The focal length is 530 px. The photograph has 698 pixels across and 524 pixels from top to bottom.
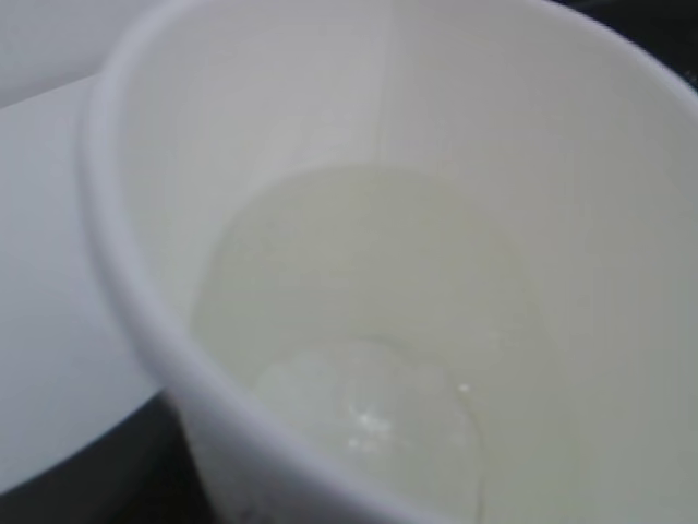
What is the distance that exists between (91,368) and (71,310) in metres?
0.03

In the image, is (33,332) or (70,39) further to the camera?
(70,39)

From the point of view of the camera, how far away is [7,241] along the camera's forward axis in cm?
26.4

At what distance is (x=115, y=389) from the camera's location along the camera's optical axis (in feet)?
0.69

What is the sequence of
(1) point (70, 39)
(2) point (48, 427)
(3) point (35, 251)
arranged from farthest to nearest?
(1) point (70, 39), (3) point (35, 251), (2) point (48, 427)

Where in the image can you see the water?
(360, 329)

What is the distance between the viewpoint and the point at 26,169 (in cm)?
30.9

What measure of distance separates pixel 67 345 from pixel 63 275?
0.04 meters

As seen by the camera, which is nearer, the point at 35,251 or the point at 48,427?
the point at 48,427

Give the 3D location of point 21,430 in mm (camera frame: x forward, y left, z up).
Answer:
(194, 118, -67)

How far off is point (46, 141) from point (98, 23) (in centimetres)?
12.5

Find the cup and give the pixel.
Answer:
(545, 153)

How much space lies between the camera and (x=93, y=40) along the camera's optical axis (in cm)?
40.7

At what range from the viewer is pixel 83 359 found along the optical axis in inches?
8.65

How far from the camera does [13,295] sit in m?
0.24

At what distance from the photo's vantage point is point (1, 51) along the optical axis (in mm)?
353

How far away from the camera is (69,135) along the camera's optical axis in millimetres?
339

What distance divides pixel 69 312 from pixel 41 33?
0.777 feet

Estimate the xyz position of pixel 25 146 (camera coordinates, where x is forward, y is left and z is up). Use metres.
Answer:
(0.325, 0.194, 0.058)
